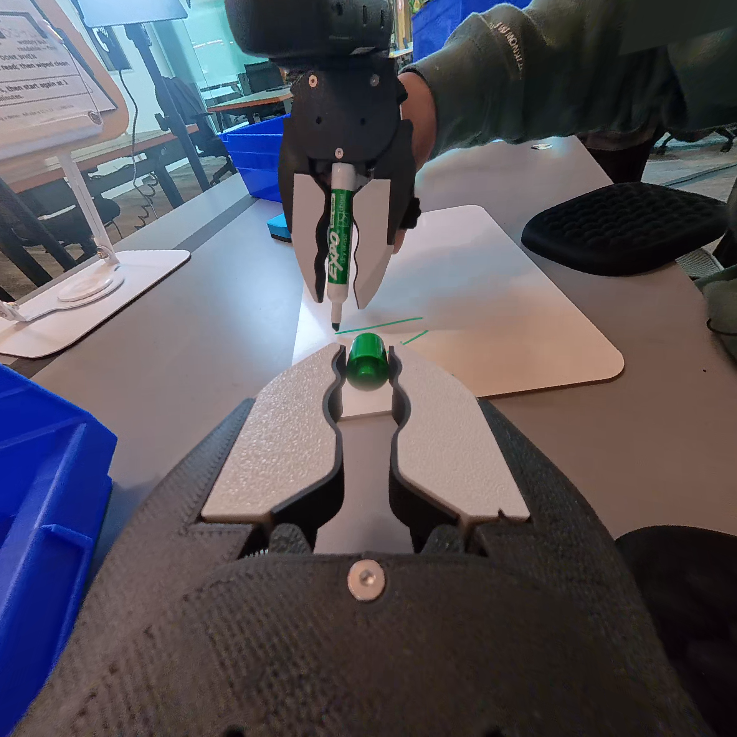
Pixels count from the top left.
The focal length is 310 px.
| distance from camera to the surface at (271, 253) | 40.8 centimetres |
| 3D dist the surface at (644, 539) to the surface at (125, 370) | 36.9 centimetres |
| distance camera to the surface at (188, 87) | 330.3 centimetres |
